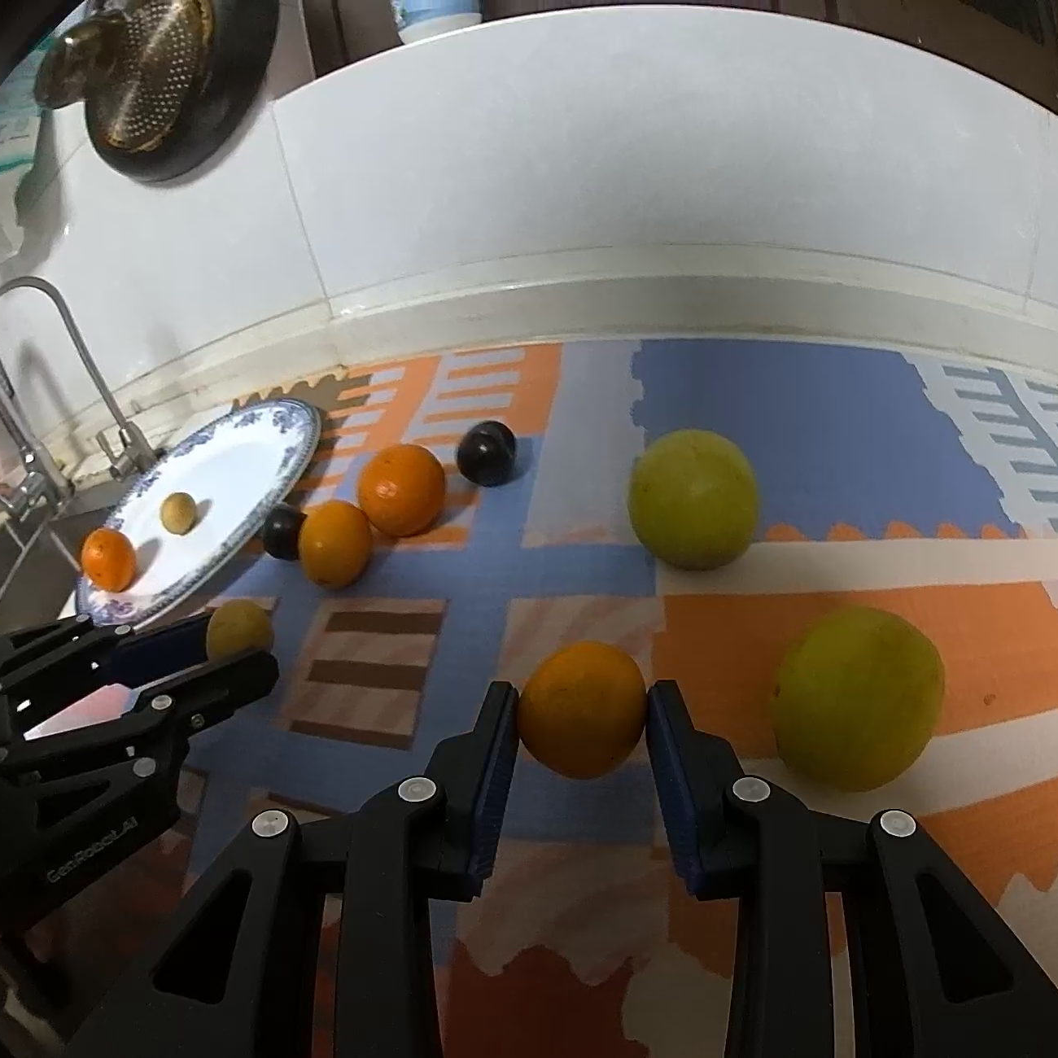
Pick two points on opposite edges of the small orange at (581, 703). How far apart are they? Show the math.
True size ≈ 3.4 cm
Endpoints: (581, 640), (581, 779)
Size in the image = 779 - 640 = 139 px
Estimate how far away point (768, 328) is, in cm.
31.4
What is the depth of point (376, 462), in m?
0.200
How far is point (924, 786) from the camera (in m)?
0.116
